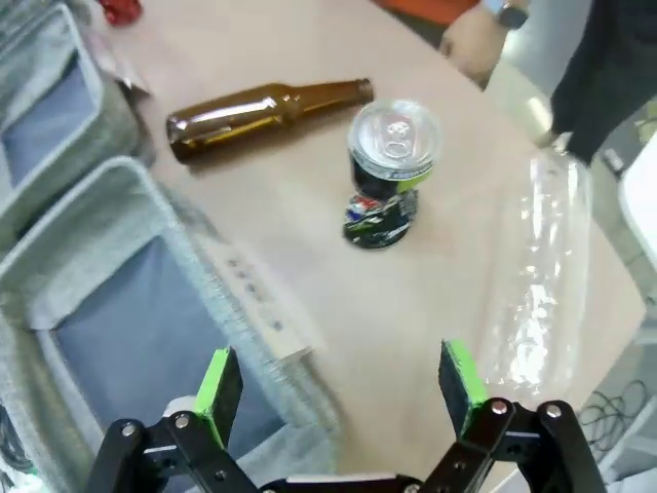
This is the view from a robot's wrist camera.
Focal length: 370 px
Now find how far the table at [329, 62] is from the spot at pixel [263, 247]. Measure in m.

about 0.220 m

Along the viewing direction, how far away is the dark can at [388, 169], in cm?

about 20.4 cm

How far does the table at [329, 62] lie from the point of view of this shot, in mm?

about 376 mm

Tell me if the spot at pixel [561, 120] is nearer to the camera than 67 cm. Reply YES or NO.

NO

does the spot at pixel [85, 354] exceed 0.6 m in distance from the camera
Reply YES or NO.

NO

